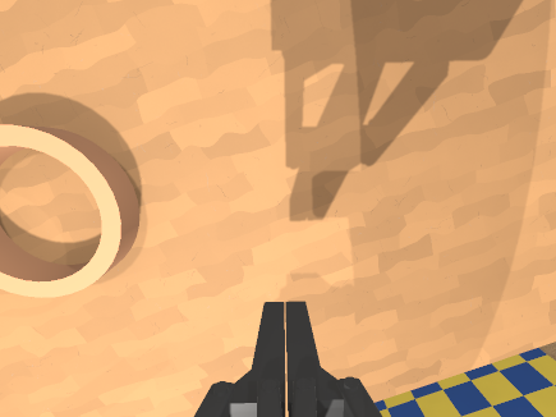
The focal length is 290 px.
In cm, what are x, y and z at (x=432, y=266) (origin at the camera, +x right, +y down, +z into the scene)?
(11.3, 4.3, 20.4)

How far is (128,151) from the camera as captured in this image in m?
0.182

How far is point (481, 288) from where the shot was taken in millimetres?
209

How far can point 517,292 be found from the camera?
0.691 ft

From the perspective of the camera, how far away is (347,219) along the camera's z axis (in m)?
0.195

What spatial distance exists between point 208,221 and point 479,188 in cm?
18.4

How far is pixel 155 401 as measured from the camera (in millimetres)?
223

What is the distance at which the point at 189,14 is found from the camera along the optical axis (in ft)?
0.548

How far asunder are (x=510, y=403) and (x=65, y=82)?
0.535 metres

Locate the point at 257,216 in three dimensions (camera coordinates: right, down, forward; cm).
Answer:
(-1.3, 0.6, 19.3)

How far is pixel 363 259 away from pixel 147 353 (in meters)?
0.172

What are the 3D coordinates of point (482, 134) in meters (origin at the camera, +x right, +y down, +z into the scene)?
(0.133, -0.047, 0.184)

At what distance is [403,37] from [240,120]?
0.351ft

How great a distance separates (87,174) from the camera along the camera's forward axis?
0.161 meters

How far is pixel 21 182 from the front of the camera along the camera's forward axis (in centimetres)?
18.5

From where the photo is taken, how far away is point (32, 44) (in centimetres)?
16.9
